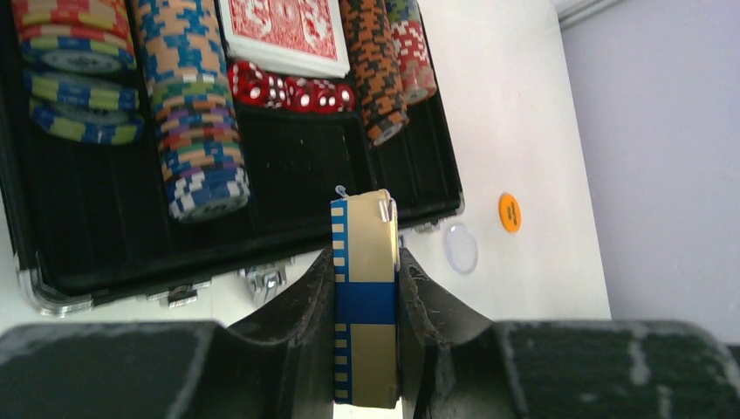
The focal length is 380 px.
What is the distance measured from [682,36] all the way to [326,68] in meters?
0.727

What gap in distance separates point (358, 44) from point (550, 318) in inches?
16.90

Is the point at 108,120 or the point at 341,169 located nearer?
the point at 108,120

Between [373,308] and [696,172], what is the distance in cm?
76.1

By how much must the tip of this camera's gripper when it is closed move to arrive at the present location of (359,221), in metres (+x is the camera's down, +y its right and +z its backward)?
(-0.014, -0.002, 0.023)

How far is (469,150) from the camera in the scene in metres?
0.432

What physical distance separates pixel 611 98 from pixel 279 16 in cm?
72.7

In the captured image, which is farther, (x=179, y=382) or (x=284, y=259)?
(x=284, y=259)

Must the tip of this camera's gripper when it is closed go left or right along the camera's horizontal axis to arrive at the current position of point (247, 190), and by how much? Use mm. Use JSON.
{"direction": "left", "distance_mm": 61}

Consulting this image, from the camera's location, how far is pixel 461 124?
1.400ft

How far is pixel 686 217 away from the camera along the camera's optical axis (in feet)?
2.103

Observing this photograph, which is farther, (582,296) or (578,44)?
(578,44)

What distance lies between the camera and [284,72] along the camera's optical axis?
0.244 meters

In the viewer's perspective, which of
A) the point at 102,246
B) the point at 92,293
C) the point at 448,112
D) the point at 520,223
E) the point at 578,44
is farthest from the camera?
the point at 578,44

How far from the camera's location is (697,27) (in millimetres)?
638

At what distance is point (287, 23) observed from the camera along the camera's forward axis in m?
0.241

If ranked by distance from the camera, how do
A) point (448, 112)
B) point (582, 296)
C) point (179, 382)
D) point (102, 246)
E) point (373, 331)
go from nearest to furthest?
point (179, 382) → point (373, 331) → point (102, 246) → point (448, 112) → point (582, 296)

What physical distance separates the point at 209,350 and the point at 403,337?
3.12 inches

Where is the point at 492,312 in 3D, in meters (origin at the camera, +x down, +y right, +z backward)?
(0.110, 0.131, -0.407)

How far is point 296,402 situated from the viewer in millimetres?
63

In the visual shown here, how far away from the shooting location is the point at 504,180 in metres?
0.477

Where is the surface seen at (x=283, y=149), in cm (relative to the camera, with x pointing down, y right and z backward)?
(-4.1, -5.9, -25.1)

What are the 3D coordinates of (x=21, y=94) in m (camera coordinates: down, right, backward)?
(-0.046, -0.139, -0.147)

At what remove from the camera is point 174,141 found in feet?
0.572

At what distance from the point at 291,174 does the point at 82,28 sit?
13.0 cm

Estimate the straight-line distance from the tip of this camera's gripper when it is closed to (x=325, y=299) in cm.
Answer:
5.5

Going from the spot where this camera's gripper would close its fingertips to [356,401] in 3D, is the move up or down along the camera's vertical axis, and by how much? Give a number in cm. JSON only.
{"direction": "down", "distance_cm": 4.2}
